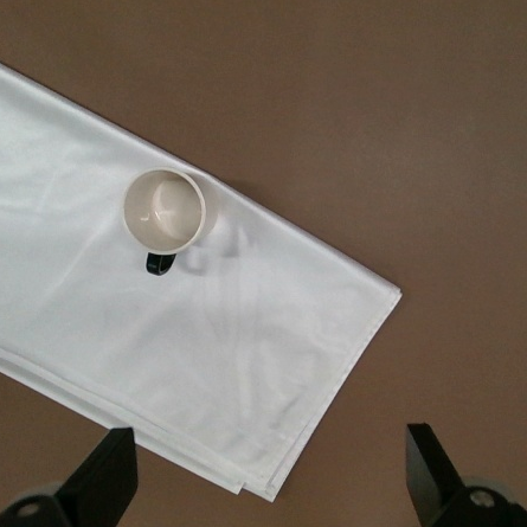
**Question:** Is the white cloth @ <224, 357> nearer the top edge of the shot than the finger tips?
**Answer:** yes

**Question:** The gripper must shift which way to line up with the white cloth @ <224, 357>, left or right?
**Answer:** left

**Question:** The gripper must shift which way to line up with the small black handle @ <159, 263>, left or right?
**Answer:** left

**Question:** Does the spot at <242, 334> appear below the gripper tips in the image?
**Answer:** no

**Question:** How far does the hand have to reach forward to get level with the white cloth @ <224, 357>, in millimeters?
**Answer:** 423 millimeters

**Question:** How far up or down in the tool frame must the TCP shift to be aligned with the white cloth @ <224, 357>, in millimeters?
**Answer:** down: 110 millimeters

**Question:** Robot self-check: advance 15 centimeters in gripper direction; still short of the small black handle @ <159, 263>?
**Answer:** yes

